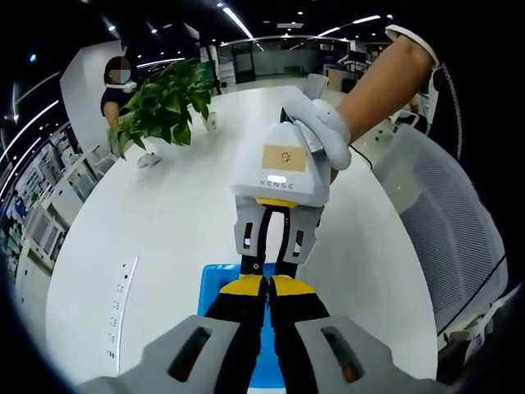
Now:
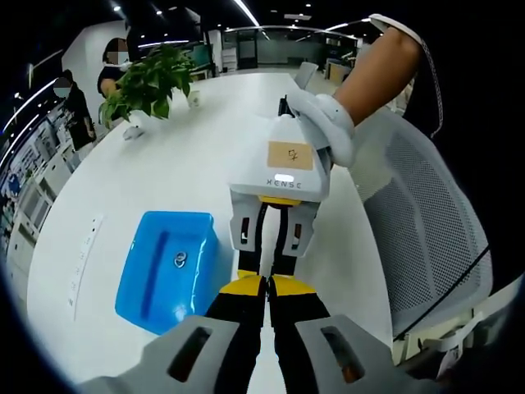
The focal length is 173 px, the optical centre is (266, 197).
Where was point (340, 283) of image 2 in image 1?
[398, 300]
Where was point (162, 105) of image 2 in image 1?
[183, 131]
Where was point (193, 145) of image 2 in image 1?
[226, 175]
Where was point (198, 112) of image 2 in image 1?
[218, 135]
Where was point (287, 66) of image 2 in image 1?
[285, 76]
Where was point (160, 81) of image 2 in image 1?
[181, 105]
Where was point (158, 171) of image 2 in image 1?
[194, 208]
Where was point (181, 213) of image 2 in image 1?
hidden
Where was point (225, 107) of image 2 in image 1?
[246, 129]
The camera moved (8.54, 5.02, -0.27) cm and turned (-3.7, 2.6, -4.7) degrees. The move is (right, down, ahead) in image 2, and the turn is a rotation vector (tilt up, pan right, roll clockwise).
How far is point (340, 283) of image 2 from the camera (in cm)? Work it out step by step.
Match in image 1: (398, 300)
Lens distortion: too large to triangulate
Depth by eye ≈ 19.9 cm
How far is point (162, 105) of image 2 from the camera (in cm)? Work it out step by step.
Match in image 1: (183, 131)
Lens distortion: too large to triangulate
Depth by eye ≈ 42.9 cm
